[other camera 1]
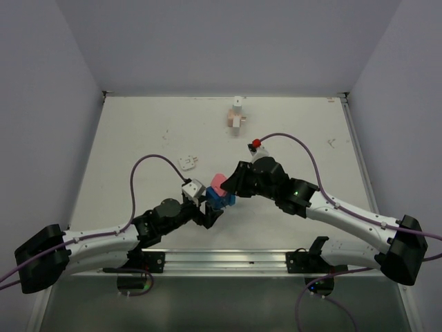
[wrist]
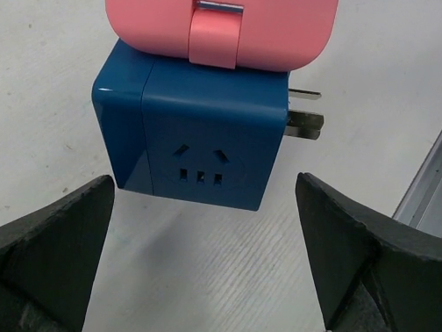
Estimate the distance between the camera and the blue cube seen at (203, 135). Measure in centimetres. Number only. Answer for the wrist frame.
10.2

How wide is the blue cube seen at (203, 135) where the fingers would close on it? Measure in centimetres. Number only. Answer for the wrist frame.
5.6

